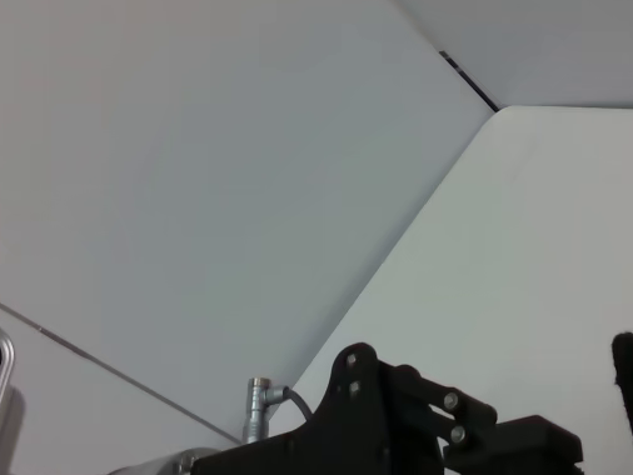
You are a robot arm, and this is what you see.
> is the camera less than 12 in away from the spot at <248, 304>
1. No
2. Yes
1
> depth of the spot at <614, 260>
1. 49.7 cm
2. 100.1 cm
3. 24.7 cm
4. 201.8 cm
1
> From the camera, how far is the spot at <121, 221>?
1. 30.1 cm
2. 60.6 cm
2
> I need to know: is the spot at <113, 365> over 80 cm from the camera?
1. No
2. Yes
1
